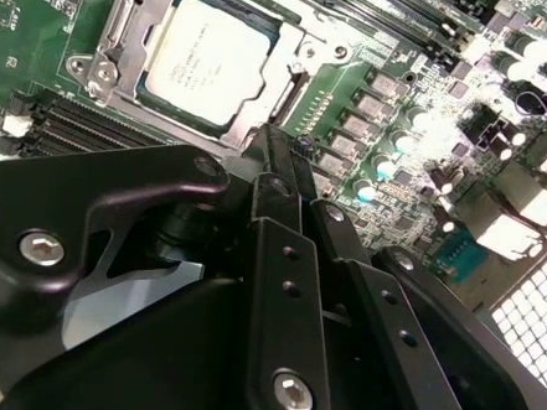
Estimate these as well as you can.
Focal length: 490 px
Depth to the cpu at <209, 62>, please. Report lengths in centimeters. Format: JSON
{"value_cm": 19.2}
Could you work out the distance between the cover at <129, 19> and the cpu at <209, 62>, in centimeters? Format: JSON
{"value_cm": 3.5}
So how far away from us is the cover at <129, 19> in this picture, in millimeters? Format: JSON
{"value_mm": 183}
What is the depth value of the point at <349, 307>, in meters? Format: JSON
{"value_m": 0.096}
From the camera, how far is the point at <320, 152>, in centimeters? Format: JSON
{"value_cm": 22.2}
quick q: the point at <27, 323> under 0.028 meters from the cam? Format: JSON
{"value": false}
